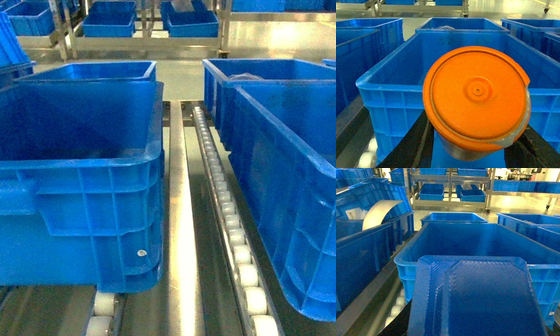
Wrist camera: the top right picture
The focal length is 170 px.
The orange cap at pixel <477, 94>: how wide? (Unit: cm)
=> 4.1 centimetres
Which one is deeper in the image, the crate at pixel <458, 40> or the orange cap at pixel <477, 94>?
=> the crate
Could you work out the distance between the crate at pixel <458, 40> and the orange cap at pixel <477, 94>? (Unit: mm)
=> 553 millimetres
